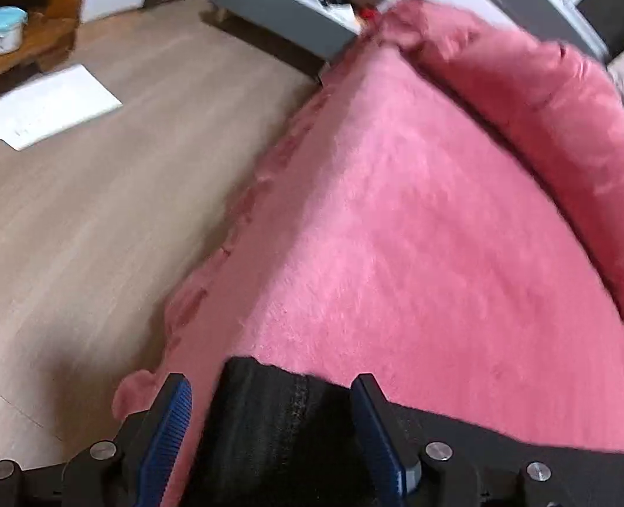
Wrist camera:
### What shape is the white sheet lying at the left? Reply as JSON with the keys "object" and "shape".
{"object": "white sheet", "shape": "rectangular"}

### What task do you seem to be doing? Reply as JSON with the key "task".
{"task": "handling a piece of black fabric"}

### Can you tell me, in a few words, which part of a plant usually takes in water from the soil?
The roots

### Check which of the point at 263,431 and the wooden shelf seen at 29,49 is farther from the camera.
The wooden shelf seen at 29,49

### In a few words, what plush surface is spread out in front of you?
A soft pink fabric surface

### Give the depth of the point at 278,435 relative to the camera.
107 mm

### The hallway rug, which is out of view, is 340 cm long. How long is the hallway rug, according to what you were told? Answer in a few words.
340 cm

